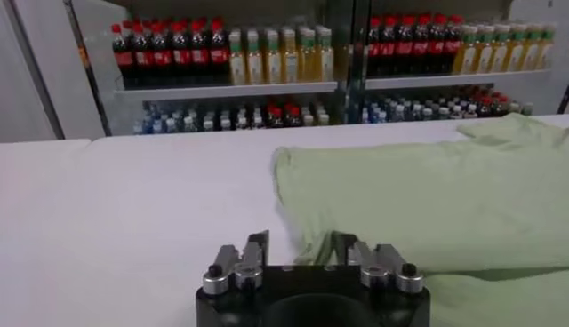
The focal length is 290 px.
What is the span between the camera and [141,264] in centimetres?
26.6

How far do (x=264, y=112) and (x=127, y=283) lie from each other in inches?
46.06

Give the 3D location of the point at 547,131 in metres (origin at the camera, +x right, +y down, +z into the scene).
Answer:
(0.468, -0.066, 0.518)

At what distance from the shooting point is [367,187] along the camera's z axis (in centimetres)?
37.2

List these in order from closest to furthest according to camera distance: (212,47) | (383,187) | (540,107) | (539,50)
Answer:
(383,187)
(212,47)
(539,50)
(540,107)

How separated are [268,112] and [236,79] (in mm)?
214

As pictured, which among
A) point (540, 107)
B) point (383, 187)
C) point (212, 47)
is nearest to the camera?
point (383, 187)

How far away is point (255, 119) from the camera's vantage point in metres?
1.28

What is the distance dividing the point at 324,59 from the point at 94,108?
1419 mm

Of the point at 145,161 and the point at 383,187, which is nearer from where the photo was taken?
the point at 383,187

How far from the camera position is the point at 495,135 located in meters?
0.51

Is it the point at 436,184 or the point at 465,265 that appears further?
the point at 436,184

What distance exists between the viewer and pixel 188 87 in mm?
1156

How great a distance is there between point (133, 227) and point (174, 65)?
98.9 centimetres

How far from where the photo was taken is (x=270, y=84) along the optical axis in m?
1.20

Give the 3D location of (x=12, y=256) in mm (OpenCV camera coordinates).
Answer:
(-259, 84, 278)

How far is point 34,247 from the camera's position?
0.941ft

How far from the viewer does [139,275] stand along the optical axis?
0.26m

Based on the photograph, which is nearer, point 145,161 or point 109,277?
point 109,277

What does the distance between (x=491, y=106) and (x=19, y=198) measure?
1.69 metres

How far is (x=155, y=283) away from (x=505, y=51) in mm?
1594

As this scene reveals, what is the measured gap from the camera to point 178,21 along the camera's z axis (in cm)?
119.6

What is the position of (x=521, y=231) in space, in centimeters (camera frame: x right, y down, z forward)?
(24.1, 6.5, 29.6)
